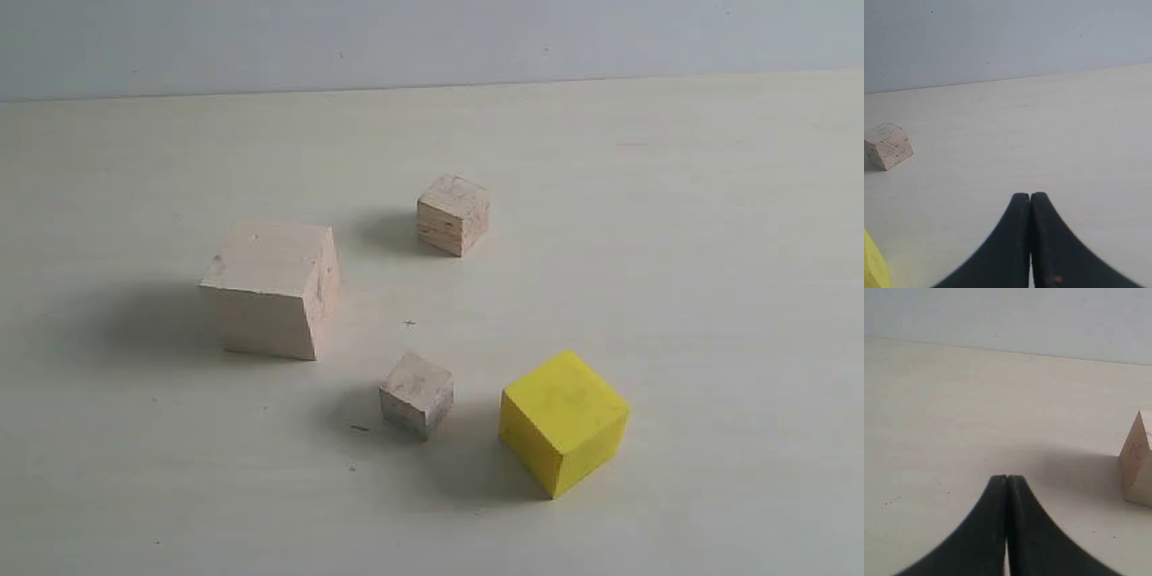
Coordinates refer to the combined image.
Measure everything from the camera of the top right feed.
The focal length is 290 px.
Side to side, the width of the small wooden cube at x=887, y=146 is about 6.7 cm.
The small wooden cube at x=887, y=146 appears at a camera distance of 43.8 cm.
